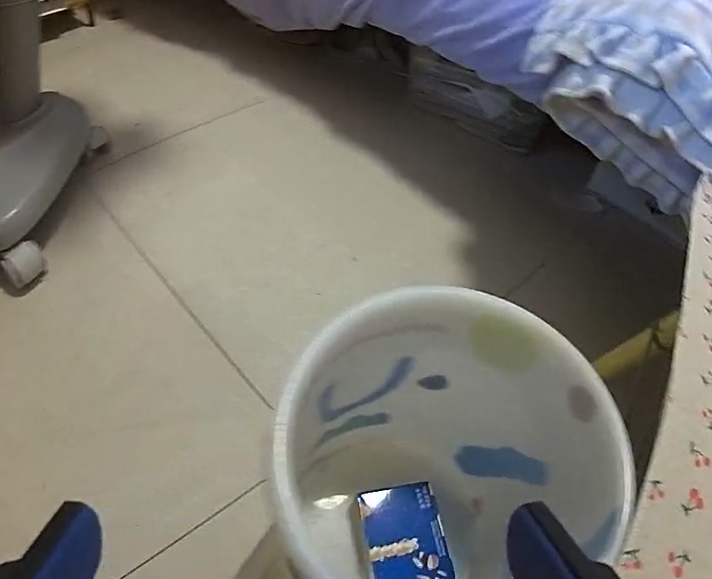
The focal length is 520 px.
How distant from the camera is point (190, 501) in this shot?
1.549 ft

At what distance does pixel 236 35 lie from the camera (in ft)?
3.851

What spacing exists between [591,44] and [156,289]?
1.946 ft

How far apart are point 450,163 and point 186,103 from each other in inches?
20.09

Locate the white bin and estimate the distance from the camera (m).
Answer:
[568, 375], 0.270 m

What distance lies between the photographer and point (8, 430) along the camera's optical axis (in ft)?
1.580

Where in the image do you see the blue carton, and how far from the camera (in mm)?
(408,546), 337 mm

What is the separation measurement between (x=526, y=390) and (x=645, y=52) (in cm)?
38.7

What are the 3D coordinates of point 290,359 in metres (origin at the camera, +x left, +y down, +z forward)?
(0.076, 0.080, 0.598)

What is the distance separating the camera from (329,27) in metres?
0.880

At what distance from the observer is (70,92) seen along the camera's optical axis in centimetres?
95.7

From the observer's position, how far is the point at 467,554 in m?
0.344

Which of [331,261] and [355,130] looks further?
[355,130]

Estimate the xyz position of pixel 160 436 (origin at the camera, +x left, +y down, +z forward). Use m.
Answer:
(0.209, 0.154, 0.512)

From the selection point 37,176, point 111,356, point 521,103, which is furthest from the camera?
point 521,103

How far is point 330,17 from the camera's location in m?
0.842

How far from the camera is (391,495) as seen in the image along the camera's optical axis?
1.202 feet

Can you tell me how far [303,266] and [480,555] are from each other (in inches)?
17.72

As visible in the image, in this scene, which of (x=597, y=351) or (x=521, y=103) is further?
(x=521, y=103)
